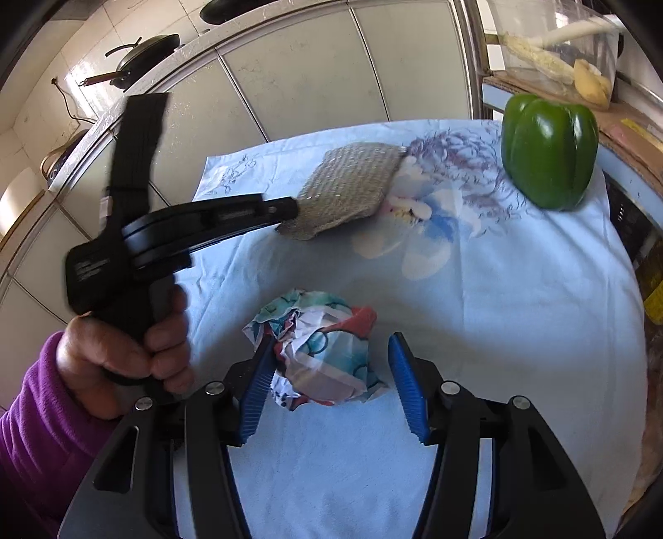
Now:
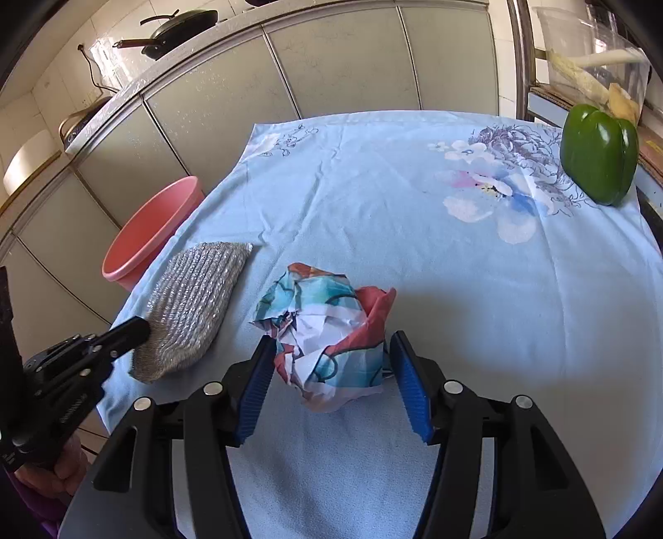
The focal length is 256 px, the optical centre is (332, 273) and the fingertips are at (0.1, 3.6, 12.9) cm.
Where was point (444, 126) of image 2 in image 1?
[372, 143]
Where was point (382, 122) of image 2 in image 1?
[313, 147]
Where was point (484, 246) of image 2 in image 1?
[386, 283]
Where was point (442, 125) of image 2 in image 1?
[370, 142]
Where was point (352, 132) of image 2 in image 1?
[285, 162]
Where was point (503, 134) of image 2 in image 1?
[435, 143]
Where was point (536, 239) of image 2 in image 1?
[448, 270]
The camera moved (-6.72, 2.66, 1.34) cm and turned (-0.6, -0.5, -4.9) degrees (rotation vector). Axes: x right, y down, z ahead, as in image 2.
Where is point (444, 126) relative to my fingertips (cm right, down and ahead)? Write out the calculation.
In image 1: (372, 143)
Lens distortion: too large to triangulate
Depth by eye ≈ 23.3 cm
Right of the camera ≈ 12.7 cm
Down from the camera ≈ -16.6 cm
From the fingertips = (right, down, depth) − fingertips = (12.7, -16.6, 23.3) − (0.1, 3.6, 12.9) = (12.6, -20.2, 10.4) cm
Between the fingers? no
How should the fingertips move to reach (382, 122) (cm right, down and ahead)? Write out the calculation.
In image 1: (313, 147)
Lens distortion: too large to triangulate
Depth by eye ≈ 26.8 cm
Right of the camera ≈ 6.1 cm
Down from the camera ≈ -18.4 cm
From the fingertips = (right, down, depth) − fingertips = (6.1, -18.4, 26.8) − (0.1, 3.6, 12.9) = (6.0, -22.0, 13.9) cm
Between the fingers? no
